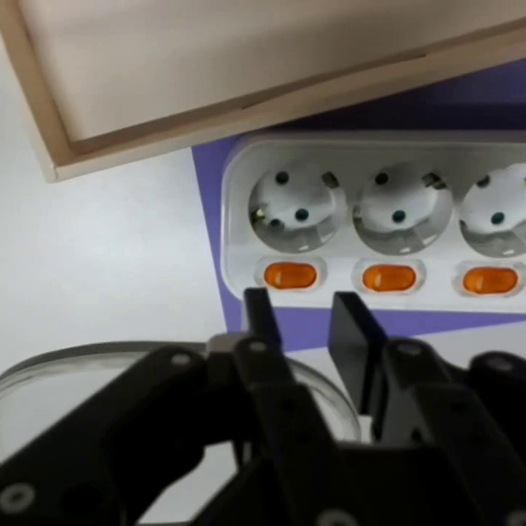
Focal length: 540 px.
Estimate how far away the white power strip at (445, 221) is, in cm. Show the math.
Actual size ≈ 7.7 cm
Opposite edges: (445, 313), (446, 133)
Size in pixels = √((446 − 445)² + (313 − 133)²) = 180 px
Depth = focal length × actual size / size in pixels = 540 × 7.7 / 180 = 23.1 cm
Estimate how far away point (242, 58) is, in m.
0.232
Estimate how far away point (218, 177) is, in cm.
25.4
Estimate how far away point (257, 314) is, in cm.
14.9
